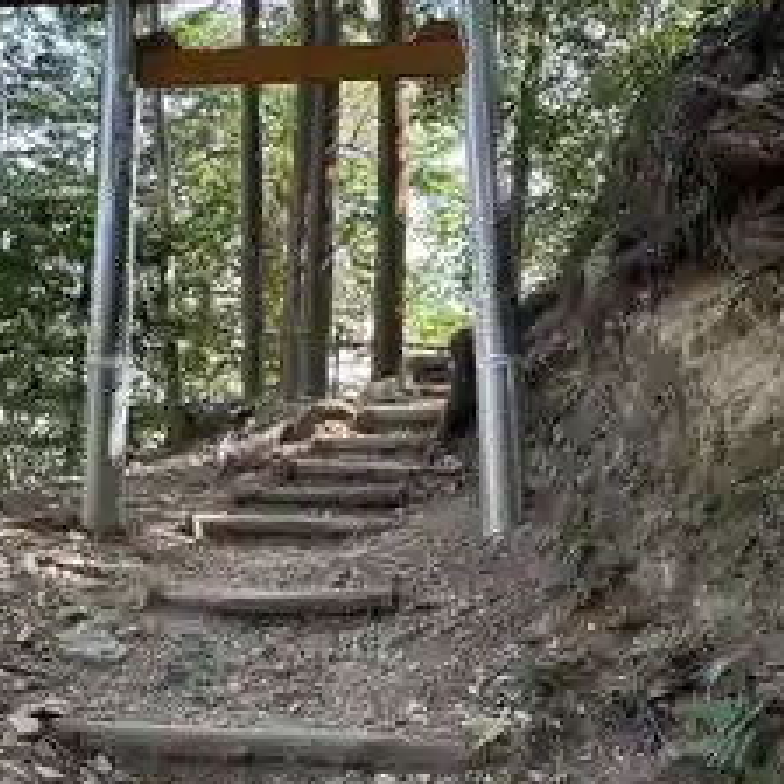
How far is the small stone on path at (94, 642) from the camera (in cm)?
468.4
